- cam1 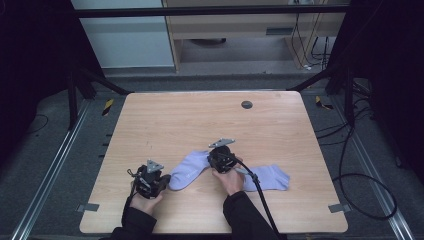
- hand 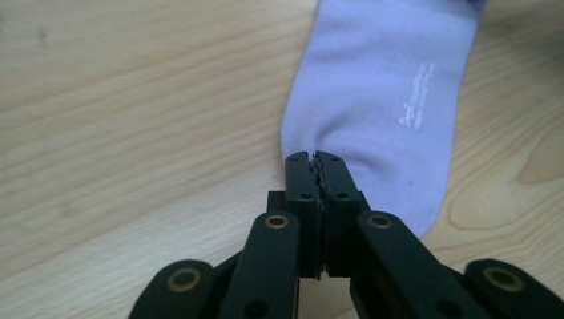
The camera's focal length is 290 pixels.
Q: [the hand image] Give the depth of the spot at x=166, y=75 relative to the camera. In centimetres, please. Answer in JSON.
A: {"value_cm": 14.6}
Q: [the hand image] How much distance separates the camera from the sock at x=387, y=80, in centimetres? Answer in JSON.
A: {"value_cm": 13.7}
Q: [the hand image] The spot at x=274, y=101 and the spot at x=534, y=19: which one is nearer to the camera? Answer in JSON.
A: {"value": "spot at x=274, y=101"}
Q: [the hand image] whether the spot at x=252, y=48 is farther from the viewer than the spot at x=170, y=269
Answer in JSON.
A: {"value": true}
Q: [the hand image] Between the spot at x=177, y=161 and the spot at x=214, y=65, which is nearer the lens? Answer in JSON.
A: {"value": "spot at x=177, y=161"}
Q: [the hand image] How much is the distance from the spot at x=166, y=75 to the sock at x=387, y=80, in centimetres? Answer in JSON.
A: {"value_cm": 10.9}
